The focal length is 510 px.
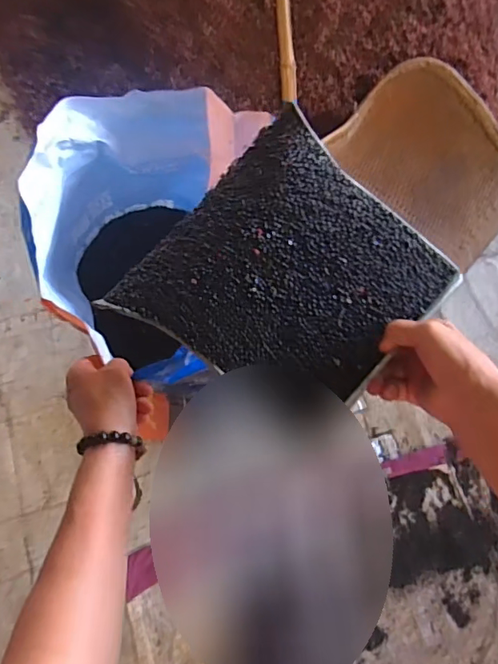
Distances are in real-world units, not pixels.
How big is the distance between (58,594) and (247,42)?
55.90 inches

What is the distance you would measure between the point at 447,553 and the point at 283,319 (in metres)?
1.059

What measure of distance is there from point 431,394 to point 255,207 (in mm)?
220

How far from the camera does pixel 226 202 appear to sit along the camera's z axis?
47.5 centimetres

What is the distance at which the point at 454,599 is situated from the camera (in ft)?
3.894

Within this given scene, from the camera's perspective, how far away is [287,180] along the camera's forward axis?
45.9 centimetres

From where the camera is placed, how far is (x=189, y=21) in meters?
1.359

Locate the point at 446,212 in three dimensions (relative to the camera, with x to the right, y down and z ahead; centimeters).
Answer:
(57.5, -34.9, 148.5)

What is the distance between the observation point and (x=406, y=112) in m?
1.435

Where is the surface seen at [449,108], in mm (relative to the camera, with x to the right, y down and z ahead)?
(555, -619, 1411)

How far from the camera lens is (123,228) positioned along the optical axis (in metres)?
0.889

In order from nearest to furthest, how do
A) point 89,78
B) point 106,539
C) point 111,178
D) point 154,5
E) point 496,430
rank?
point 496,430 < point 106,539 < point 111,178 < point 154,5 < point 89,78

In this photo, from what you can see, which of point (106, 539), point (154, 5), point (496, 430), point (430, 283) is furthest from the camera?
point (154, 5)

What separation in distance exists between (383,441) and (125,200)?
2.862ft

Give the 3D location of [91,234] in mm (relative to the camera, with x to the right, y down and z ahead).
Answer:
(-268, -166, 868)

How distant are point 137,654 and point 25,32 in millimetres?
1707

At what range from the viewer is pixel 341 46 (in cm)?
140.6

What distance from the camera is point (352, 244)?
1.452ft

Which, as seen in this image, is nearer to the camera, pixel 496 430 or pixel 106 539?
pixel 496 430

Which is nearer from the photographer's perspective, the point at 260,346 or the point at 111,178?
the point at 260,346

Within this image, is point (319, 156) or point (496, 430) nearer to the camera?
point (496, 430)

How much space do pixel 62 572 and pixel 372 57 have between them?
152.0cm

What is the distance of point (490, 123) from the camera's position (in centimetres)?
139.5
